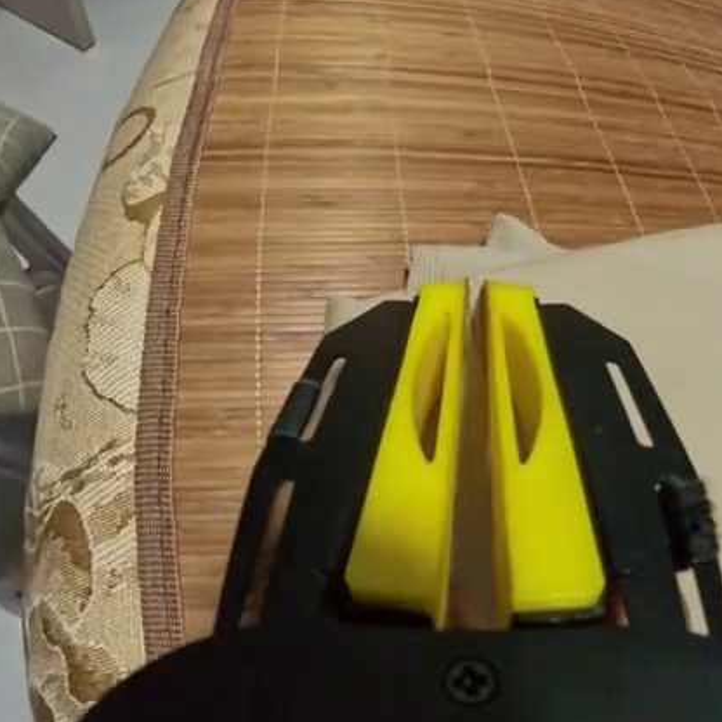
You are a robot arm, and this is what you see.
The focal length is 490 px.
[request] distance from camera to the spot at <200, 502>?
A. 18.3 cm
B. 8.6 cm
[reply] A
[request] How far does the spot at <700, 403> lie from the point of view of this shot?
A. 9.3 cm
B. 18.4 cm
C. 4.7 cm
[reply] B
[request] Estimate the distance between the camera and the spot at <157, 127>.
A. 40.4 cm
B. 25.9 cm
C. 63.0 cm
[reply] B
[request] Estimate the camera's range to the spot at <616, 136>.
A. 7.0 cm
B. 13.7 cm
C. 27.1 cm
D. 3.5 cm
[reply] C
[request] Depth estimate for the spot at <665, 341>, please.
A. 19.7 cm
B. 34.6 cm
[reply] A
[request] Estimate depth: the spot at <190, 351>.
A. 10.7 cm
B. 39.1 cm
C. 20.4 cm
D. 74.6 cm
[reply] C
